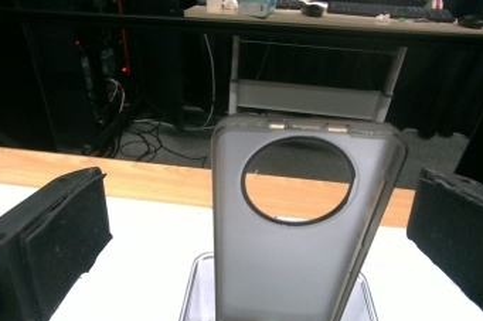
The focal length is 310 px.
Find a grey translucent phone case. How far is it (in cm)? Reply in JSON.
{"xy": [289, 262], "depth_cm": 17.3}
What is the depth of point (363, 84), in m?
1.579
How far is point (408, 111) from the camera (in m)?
1.971
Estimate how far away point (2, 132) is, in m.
1.370
